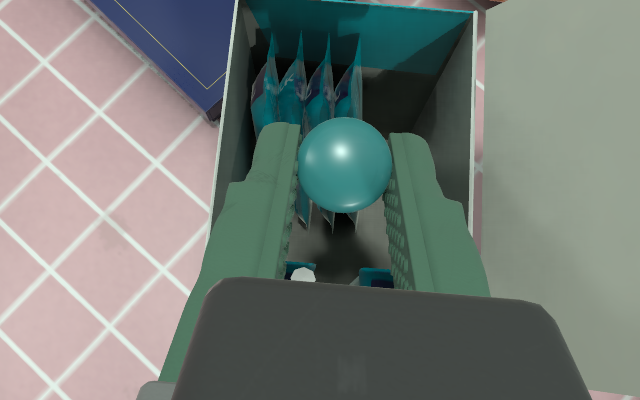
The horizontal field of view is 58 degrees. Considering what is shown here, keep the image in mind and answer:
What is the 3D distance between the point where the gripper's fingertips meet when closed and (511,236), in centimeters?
6.1

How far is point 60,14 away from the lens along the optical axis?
14.64 inches

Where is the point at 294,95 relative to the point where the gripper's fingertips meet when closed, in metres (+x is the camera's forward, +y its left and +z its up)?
(0.056, 0.017, 0.028)

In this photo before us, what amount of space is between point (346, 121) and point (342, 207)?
2.2cm

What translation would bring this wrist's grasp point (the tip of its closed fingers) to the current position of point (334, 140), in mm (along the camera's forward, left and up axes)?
(-22, 3, 2)

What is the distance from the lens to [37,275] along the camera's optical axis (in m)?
0.336

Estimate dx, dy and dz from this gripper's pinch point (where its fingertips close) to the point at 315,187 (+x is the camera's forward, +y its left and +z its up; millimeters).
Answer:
(-22, 8, -10)

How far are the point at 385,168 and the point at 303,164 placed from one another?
0.021 meters

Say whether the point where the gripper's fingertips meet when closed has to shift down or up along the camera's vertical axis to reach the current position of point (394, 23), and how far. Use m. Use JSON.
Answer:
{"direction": "up", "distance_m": 0.054}

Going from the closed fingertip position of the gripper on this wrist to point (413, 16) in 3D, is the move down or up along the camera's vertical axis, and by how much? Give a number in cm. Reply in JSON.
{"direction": "up", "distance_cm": 5.5}

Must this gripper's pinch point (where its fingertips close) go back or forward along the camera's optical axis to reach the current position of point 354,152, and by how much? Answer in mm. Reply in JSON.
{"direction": "back", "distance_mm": 22}

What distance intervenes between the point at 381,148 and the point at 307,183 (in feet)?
0.069

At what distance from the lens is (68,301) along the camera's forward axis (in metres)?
0.333

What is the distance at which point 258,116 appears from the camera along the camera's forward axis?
0.237m

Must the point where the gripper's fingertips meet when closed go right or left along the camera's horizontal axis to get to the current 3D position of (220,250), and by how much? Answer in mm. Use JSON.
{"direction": "left", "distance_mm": 25}

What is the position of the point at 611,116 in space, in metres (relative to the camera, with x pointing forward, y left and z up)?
(0.162, -0.083, 0.024)

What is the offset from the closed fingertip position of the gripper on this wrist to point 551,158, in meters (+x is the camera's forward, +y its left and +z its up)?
(0.007, -0.064, -0.001)

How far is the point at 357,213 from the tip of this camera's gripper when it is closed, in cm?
15.4

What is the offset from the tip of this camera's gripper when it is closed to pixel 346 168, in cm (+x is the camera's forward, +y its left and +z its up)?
(-2.2, 0.0, -0.5)

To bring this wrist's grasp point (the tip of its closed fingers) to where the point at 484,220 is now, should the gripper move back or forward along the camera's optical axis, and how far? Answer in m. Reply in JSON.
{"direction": "forward", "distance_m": 0.022}
